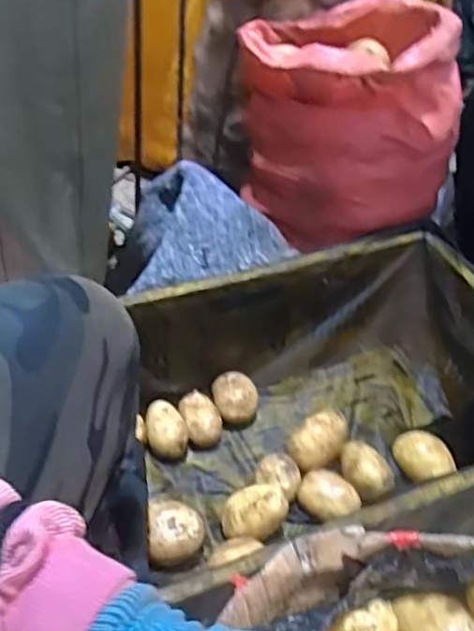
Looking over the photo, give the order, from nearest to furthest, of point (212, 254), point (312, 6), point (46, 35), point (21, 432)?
point (21, 432), point (46, 35), point (212, 254), point (312, 6)

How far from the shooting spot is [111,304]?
464mm

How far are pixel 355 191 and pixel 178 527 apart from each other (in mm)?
551

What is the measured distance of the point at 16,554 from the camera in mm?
278

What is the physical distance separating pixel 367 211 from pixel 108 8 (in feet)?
1.47

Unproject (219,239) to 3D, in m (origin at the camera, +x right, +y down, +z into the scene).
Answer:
(-0.025, -0.109, 0.951)

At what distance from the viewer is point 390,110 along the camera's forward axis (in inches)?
34.50

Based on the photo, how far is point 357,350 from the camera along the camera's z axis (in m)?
1.06

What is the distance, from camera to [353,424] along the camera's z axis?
0.98 metres

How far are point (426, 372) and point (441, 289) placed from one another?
0.424ft

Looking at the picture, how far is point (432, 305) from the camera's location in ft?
3.24

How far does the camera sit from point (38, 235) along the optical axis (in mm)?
954

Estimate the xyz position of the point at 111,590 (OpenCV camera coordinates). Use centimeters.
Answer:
(-5.7, 12.4, 28.0)

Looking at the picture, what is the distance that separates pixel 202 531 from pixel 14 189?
0.51 m

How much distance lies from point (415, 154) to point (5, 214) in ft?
1.91

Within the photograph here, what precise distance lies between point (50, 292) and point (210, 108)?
2.787 feet

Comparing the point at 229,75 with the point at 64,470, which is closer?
the point at 64,470

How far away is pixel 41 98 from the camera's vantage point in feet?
2.70

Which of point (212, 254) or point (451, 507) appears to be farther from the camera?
point (212, 254)

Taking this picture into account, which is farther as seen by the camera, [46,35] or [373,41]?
[373,41]

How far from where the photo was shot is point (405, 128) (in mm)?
898

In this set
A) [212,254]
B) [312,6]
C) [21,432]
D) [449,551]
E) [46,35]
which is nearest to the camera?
[21,432]

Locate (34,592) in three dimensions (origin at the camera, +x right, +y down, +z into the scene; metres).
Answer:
(-0.089, 0.121, 0.271)
